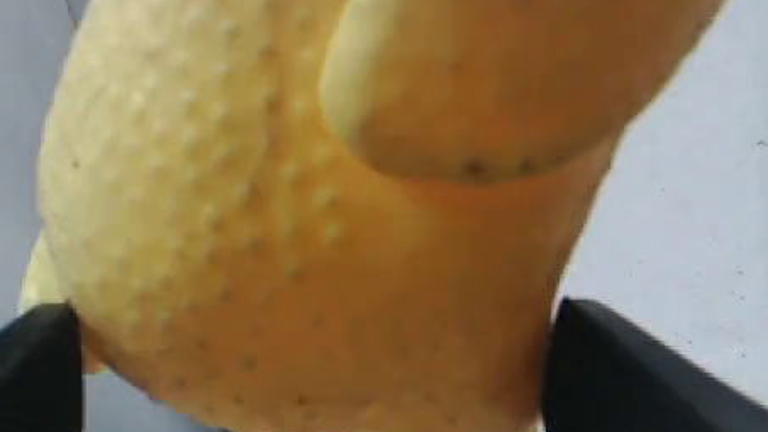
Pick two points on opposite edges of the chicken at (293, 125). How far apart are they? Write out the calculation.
Actual span ≈ 6.7 cm
Opposite edges: (78, 31), (572, 247)
Span in pixels = √((572 − 78)² + (247 − 31)²) = 539 px
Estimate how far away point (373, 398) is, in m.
0.106
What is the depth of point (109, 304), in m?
0.104
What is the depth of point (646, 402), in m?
0.091
